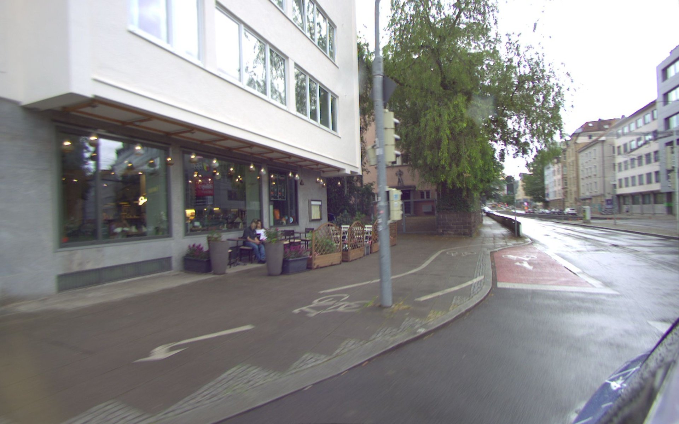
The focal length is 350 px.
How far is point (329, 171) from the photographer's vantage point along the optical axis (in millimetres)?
16572

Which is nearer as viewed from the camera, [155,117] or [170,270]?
[155,117]

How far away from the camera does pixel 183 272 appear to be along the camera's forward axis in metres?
8.58

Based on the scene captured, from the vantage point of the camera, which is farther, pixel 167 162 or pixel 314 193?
pixel 314 193

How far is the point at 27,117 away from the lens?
5870 mm

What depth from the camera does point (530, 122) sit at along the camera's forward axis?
17876 millimetres

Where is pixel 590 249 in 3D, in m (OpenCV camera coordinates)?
(9.24, 1.46, 12.69)

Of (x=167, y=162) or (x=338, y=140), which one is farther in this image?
(x=338, y=140)

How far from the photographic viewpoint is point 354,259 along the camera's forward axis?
10.9 meters

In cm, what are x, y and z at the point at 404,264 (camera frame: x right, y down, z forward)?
(196, 154, 1001)

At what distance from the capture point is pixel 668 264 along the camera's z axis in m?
9.14

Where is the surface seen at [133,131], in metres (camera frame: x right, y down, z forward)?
(-4.37, -1.60, 7.63)

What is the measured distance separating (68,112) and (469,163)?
15.7 meters

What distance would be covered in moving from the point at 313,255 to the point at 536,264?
6250 millimetres

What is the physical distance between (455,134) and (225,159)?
11.6 meters

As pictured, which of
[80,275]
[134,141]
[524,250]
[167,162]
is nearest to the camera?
[80,275]

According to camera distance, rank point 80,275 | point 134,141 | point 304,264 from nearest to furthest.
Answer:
1. point 80,275
2. point 134,141
3. point 304,264

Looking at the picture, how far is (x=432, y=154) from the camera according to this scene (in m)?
17.5

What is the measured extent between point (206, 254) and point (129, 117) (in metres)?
3.40

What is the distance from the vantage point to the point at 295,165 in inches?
570

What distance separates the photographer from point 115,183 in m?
17.4

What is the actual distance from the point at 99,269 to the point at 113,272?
1.08ft

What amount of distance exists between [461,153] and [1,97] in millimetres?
17191
